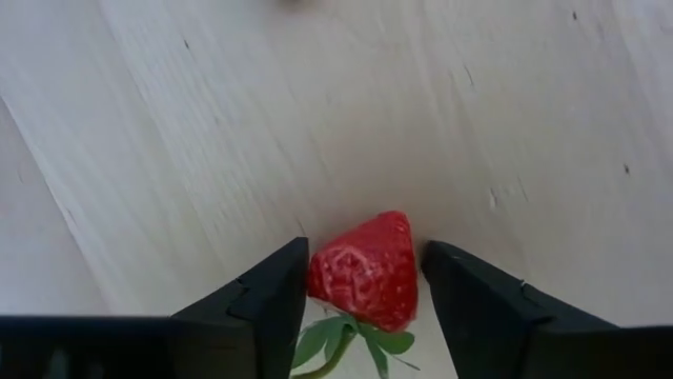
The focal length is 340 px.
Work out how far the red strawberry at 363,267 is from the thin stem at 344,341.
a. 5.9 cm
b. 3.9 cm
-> b.
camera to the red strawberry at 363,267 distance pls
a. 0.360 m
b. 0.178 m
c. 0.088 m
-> c.
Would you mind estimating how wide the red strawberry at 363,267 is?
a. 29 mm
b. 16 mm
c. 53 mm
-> a.
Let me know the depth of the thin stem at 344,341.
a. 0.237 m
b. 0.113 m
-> b.
